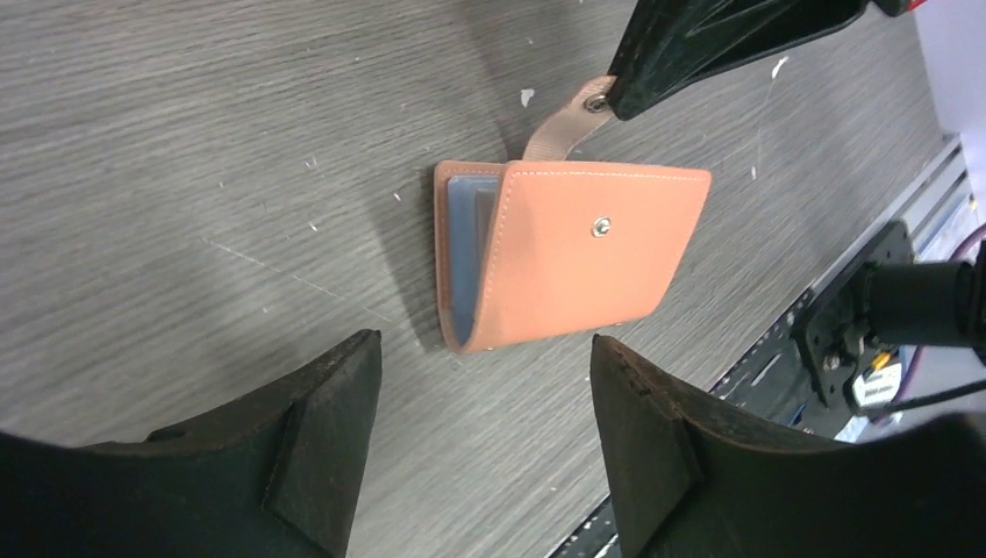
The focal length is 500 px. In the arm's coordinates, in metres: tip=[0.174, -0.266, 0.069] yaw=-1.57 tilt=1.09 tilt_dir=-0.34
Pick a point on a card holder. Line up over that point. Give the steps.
Card holder: at (563, 233)
Where the gripper would land: (408, 342)
Gap right in the image ≈ 0.039 m
Gap up in the image ≈ 0.039 m
Image right, in the arm's axes = (cos(yaw), sin(yaw)) = (cos(-1.57), sin(-1.57)) = (0.001, -1.000)
Image up, in the arm's axes = (-sin(yaw), cos(yaw)) = (1.000, 0.001)
Move = gap right · image right + gap up · image up = 0.039 · (0.001, -1.000) + 0.039 · (1.000, 0.001) = (0.039, -0.039) m
Target = tip + move = (0.174, -0.266) + (0.039, -0.039) = (0.213, -0.305) m
Distance to move = √(0.039² + (-0.039)²) = 0.055 m
Lined up before moving (within 0.02 m)? 0.055 ≥ 0.02, so no
